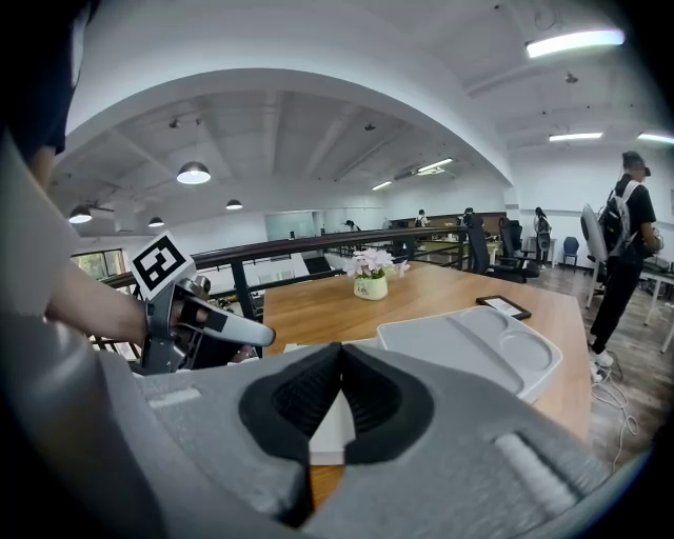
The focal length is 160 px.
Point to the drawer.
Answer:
(335,427)

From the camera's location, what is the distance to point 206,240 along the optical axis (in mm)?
4514

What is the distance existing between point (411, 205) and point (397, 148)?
2.349 meters

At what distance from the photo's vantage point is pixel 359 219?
5870mm

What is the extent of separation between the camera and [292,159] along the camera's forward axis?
4.157 metres

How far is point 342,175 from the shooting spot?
5.226 metres

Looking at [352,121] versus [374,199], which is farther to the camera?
[374,199]

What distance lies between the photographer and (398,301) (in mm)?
530

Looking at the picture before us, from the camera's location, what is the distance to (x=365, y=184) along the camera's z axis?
5866 mm

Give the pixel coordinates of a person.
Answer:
(623, 247)

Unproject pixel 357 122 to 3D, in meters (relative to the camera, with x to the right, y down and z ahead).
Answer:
(0.404, -3.191, 2.804)

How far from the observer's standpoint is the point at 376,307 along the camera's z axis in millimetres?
504

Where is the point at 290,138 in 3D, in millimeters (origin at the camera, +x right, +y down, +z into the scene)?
(-1199, -3134, 3182)

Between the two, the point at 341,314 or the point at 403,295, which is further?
the point at 403,295

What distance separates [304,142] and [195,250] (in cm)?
491.3

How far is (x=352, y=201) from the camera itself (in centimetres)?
581.2

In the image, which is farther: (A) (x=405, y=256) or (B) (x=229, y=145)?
(B) (x=229, y=145)

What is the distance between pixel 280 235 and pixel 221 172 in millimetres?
2807

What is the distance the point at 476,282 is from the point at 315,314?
713mm
